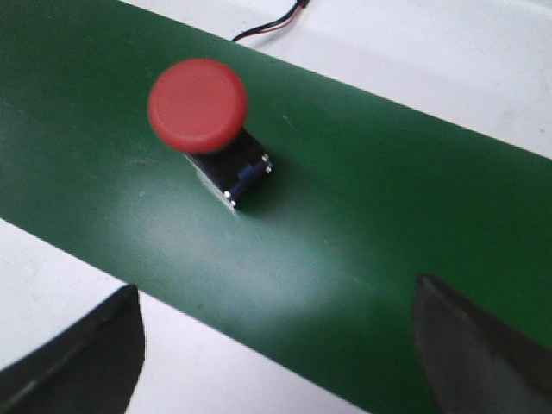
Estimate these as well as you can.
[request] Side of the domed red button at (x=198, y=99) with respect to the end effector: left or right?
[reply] Left.
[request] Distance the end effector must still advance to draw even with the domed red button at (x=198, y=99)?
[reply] About 2.1 in.
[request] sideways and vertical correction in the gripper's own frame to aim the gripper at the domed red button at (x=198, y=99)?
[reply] Left by 1.2 in, then up by 2.0 in.
